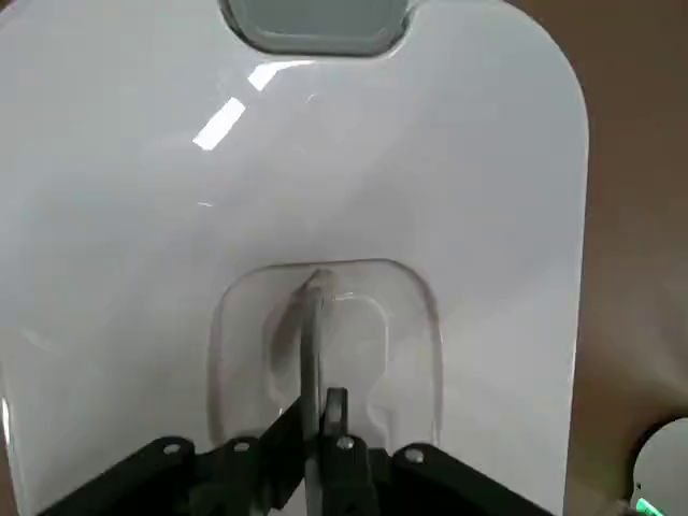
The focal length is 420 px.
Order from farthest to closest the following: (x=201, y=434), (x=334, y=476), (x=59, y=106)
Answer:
1. (x=201, y=434)
2. (x=59, y=106)
3. (x=334, y=476)

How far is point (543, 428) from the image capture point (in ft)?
0.715

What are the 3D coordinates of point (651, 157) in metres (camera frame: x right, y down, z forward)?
(0.288, -0.096, 0.387)

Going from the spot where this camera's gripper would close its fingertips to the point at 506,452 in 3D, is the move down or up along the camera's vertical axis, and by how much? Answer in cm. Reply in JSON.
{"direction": "down", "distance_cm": 4.4}

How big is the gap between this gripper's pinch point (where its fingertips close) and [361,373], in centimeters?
2.6

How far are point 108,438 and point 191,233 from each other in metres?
0.088

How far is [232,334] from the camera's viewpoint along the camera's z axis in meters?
0.169

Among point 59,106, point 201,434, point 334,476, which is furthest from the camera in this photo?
point 201,434

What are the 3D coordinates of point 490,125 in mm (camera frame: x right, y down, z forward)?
(65, -60, 184)

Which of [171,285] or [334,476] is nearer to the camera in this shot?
[334,476]

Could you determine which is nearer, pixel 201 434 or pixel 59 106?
pixel 59 106

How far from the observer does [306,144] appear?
165mm

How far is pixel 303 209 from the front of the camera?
0.169m

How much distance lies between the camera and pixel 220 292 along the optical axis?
16.7 cm

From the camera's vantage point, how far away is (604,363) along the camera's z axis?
444mm

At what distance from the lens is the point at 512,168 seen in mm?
190

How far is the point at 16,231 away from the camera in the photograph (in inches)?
5.68

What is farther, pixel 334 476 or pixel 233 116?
pixel 233 116

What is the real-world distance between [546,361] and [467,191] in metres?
0.099

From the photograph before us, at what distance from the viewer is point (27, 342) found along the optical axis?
150mm

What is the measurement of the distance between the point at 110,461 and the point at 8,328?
65 mm

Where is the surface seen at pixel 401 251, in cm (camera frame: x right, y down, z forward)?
(2.4, -0.4, 18.2)

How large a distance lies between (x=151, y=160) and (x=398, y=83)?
0.101m

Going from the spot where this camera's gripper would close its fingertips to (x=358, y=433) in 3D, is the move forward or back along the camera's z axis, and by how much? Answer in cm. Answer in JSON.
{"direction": "forward", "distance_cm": 4.1}

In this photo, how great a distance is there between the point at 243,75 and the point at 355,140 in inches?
1.94

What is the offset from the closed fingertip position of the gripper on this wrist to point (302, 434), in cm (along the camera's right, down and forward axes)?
(-0.4, -0.3, -3.3)

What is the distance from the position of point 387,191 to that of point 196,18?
9.8 centimetres
